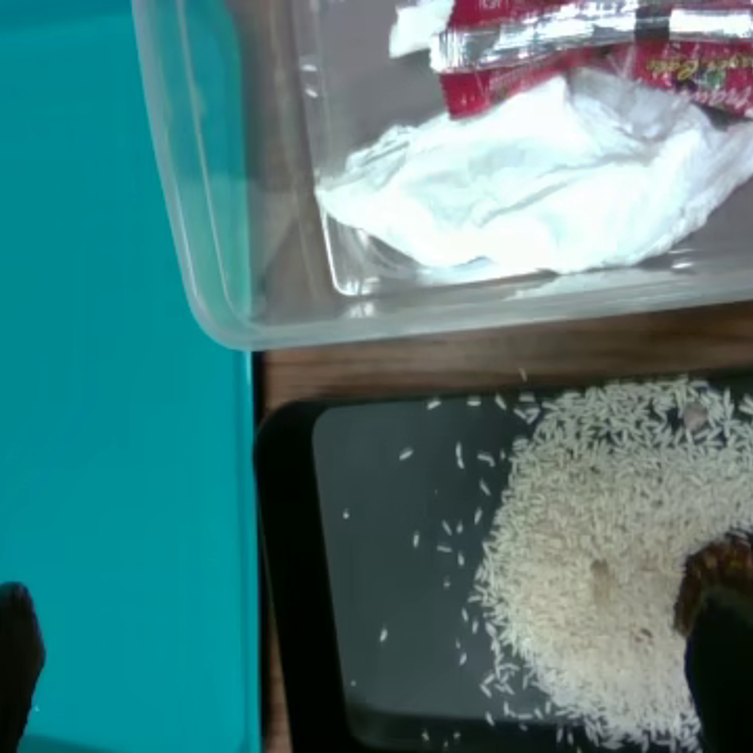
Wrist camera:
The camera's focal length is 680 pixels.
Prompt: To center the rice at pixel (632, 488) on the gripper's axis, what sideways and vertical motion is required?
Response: right: 10.9 centimeters / down: 8.4 centimeters

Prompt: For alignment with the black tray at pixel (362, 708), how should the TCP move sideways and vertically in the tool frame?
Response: right: 0.0 centimeters / down: 20.9 centimeters

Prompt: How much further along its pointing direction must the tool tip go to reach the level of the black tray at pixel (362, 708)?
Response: about 15.6 centimeters

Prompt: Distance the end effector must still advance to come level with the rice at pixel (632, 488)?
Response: about 15.8 centimeters

